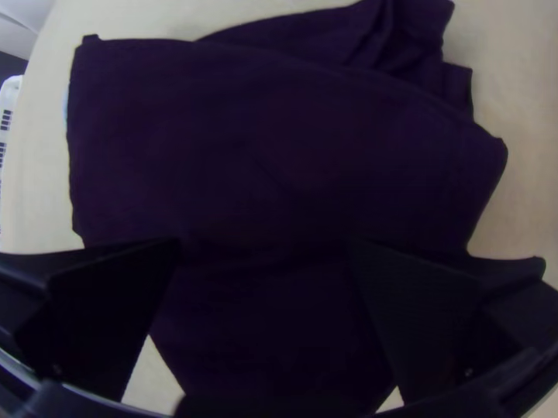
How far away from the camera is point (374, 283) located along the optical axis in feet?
0.29

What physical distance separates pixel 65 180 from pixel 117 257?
11.65 inches

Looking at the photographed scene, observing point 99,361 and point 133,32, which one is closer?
point 99,361

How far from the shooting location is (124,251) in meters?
0.07

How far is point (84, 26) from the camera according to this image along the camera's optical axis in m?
0.25

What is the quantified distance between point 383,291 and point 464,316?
38 millimetres

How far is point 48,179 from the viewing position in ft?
0.89

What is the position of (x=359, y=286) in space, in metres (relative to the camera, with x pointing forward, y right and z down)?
(0.102, 0.033, 0.032)

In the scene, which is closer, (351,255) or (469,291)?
(469,291)

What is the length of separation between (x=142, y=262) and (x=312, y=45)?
0.404 feet

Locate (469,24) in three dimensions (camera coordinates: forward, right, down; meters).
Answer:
(0.120, 0.142, -0.127)

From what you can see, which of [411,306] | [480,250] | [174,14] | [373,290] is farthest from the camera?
[174,14]

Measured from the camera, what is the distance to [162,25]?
0.20 meters

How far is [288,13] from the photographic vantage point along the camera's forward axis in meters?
0.16

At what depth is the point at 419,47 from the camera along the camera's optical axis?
4.46 inches

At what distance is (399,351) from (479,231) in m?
0.11

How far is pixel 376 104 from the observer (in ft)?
0.33

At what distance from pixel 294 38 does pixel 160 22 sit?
0.18 metres

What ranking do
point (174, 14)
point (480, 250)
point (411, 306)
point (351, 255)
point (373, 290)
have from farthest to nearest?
1. point (174, 14)
2. point (480, 250)
3. point (351, 255)
4. point (373, 290)
5. point (411, 306)

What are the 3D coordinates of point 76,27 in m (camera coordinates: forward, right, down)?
(0.262, -0.335, -0.288)

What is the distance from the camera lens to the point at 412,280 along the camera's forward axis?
66mm

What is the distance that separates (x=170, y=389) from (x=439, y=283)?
0.28 m

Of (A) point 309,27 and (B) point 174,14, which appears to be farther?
(B) point 174,14
